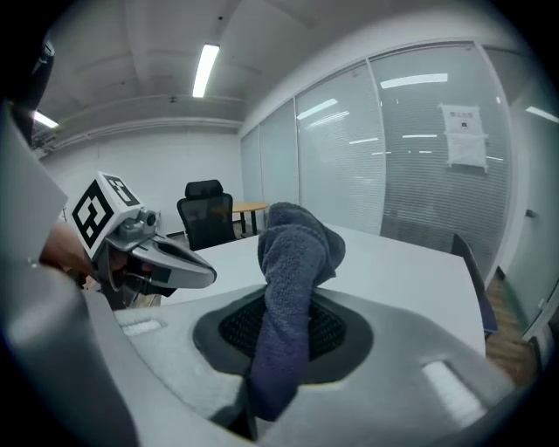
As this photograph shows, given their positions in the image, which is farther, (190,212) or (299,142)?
(299,142)

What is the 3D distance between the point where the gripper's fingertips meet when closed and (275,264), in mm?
28

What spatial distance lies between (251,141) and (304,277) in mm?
3412

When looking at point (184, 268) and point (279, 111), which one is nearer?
point (184, 268)

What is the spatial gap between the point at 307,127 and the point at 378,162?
1071 mm

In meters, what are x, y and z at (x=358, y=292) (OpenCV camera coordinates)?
(0.215, 0.202, 0.317)

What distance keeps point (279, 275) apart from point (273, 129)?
103.94 inches

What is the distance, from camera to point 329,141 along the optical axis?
135.7 cm

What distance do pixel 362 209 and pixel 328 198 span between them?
0.433m

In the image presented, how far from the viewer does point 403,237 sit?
3.046 ft

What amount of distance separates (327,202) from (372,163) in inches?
26.61

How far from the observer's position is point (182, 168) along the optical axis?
107.38 inches

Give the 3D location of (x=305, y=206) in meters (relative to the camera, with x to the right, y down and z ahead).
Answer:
(0.336, -0.202, 1.890)

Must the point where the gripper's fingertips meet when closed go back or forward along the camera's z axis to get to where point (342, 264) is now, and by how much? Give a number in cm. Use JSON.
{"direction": "forward", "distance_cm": 34.9}

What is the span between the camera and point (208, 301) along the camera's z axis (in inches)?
2.60

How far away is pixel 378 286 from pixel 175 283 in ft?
1.546

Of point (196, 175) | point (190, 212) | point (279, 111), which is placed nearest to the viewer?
point (190, 212)

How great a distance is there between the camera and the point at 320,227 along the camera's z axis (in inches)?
4.46

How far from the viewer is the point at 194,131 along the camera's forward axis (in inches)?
106.68

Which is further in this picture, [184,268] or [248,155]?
[248,155]

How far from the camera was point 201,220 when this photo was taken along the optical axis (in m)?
1.144

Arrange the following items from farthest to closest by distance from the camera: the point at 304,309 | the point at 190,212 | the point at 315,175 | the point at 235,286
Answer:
the point at 315,175 → the point at 190,212 → the point at 235,286 → the point at 304,309

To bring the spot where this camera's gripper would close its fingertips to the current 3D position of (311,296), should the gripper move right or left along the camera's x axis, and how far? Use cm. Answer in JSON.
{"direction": "right", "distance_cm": 2.6}

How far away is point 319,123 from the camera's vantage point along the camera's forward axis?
1398 millimetres

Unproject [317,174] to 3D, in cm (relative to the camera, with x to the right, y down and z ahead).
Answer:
(45.0, -58.9, 160.4)

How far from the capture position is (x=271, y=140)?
2244mm

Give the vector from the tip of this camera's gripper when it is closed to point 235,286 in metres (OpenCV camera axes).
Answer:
(-0.135, 0.149, 0.259)
